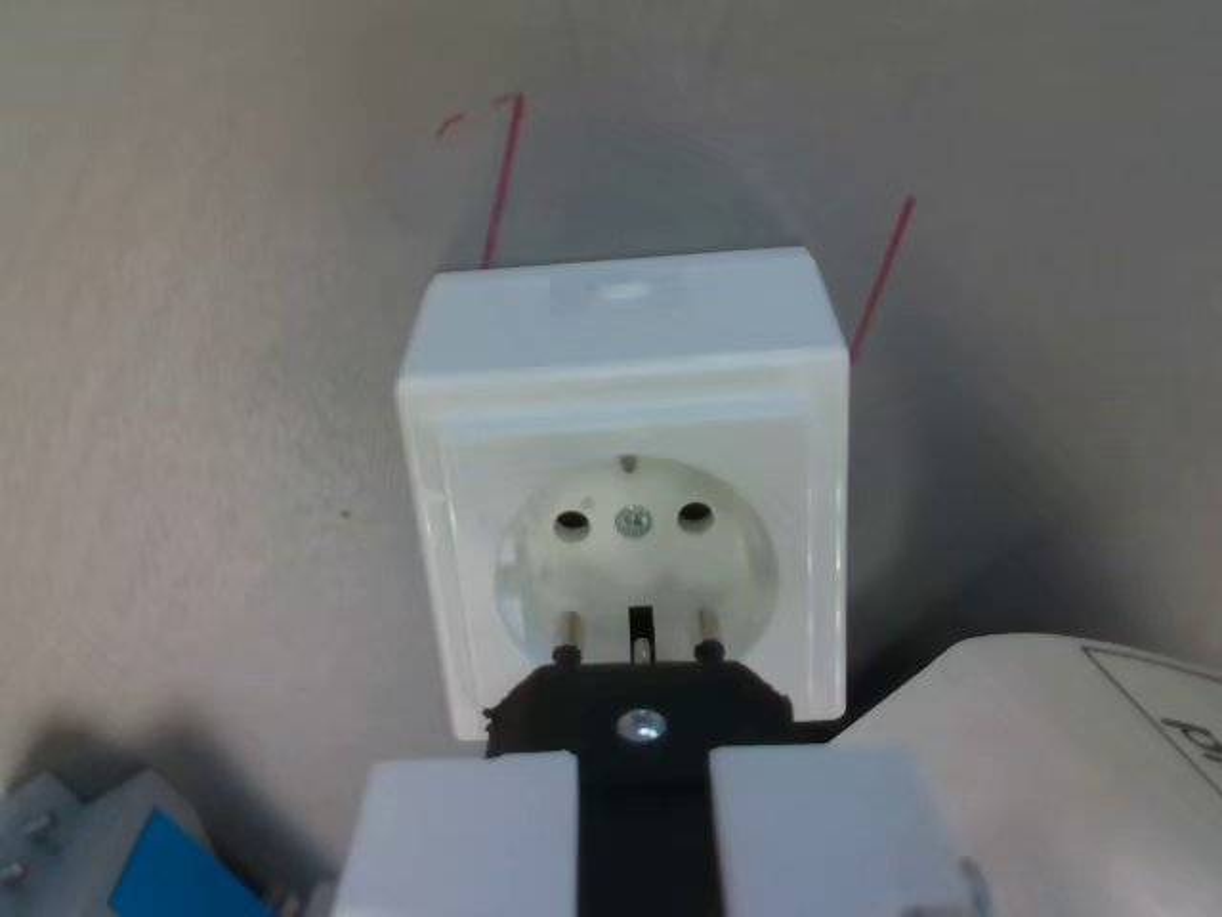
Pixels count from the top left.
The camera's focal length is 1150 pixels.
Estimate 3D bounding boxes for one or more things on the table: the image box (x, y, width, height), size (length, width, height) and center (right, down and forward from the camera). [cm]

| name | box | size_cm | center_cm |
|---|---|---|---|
| white power socket | [397, 248, 451, 491] | [5.9, 5.9, 5.1] | [0.3, 0.2, 18.3] |

